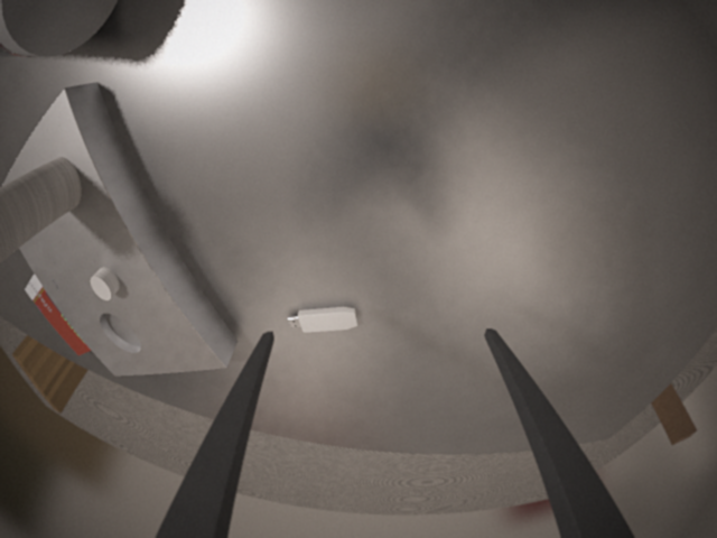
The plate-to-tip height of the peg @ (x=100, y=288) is 9 mm.
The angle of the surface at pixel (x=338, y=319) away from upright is 90°.
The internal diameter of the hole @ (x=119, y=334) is 36 mm.
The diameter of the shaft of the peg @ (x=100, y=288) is 16 mm.
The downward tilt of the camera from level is 57°.
